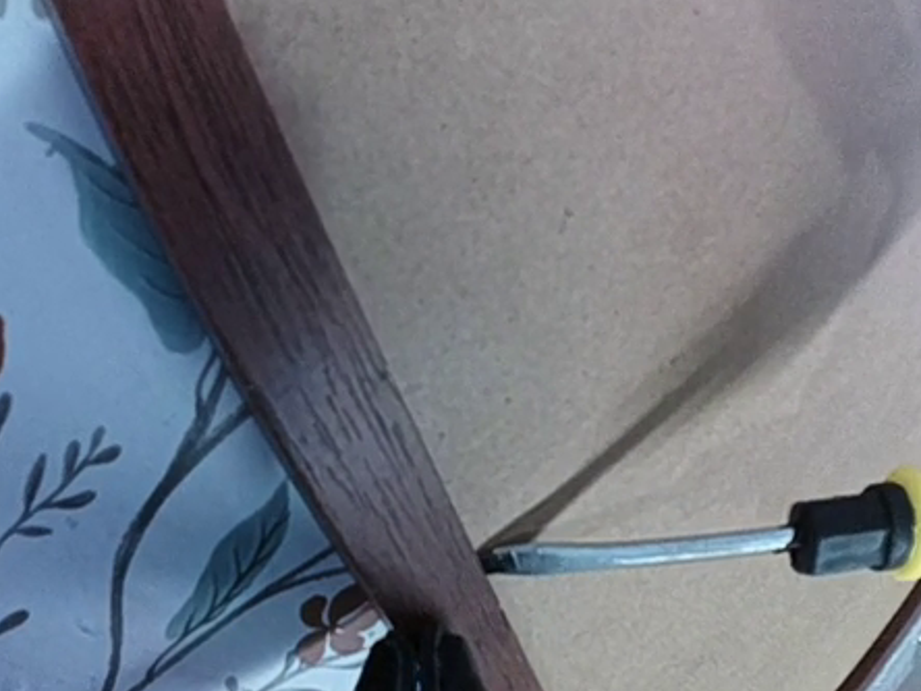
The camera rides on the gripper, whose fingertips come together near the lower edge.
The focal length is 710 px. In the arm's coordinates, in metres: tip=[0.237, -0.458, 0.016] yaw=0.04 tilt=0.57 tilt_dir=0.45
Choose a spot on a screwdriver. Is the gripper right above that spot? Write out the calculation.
Screwdriver: pixel (917, 521)
Going straight down, the gripper lands at: (374, 613)
Offset right in the image ≈ 0.067 m
Offset up in the image ≈ 0.019 m
Image right, in the arm's axes = (cos(yaw), sin(yaw)) = (cos(0.04), sin(0.04)) = (0.999, 0.040)
Image up, in the arm's axes = (-sin(yaw), cos(yaw)) = (-0.040, 0.999)
Move = offset right * image right + offset up * image up = 0.067 * (0.999, 0.040) + 0.019 * (-0.040, 0.999) = (0.066, 0.022) m
Goal = tip + move = (0.237, -0.458) + (0.066, 0.022) = (0.303, -0.436) m
Length of the move = sqrt(0.066^2 + 0.022^2) = 0.070 m
Lined up (within 0.02 m)? 0.070 >= 0.02, so no
